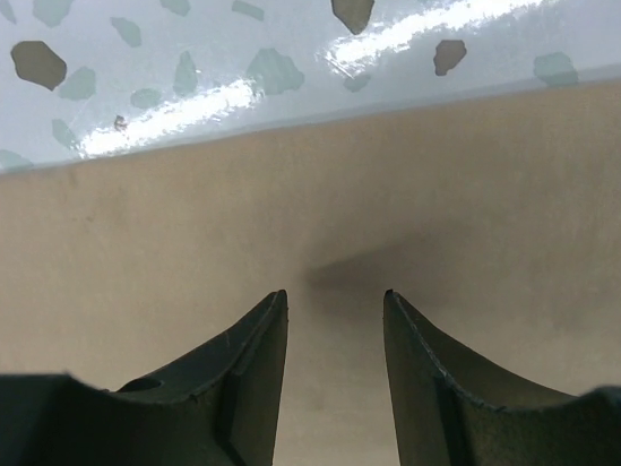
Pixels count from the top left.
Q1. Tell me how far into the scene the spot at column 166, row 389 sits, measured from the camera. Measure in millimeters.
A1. 71 millimeters from the camera.

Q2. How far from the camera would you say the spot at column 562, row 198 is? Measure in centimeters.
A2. It's 13.6 centimeters away.

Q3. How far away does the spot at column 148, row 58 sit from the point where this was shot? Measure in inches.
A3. 6.0 inches, roughly.

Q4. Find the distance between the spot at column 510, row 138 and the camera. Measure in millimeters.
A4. 134 millimeters, roughly.

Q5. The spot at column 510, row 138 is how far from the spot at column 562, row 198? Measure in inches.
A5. They're about 1.0 inches apart.

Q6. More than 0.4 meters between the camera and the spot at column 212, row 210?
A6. nope

